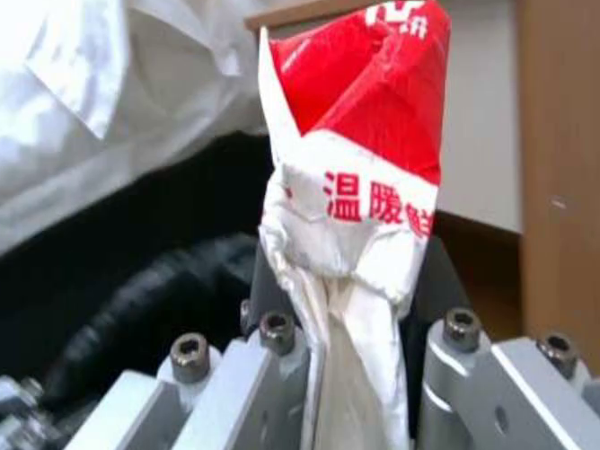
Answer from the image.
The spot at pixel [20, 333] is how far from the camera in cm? 58.1 cm
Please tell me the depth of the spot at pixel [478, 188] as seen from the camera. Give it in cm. 34.5 cm
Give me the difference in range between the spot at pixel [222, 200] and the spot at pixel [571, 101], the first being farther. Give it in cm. 38.8 cm
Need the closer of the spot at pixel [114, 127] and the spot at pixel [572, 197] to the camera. The spot at pixel [572, 197]
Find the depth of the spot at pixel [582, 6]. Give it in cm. 32.8 cm
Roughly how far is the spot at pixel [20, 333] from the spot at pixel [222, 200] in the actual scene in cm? 31.7 cm
